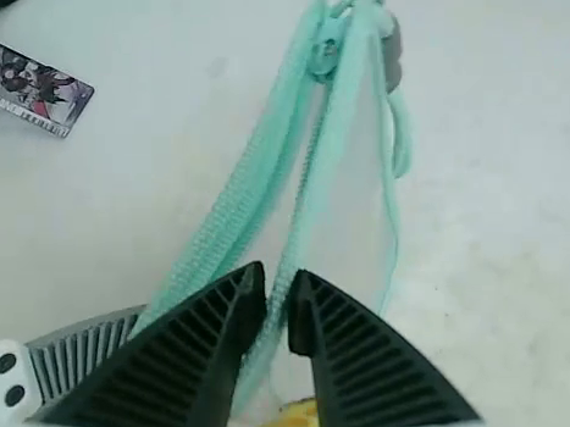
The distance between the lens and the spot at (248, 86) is 0.44 meters.
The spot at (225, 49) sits 0.47 meters from the camera.
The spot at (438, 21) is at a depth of 0.42 meters.
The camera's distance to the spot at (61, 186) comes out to 0.45 meters.
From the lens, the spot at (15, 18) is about 0.55 meters away.
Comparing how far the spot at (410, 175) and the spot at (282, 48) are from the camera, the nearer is the spot at (410, 175).
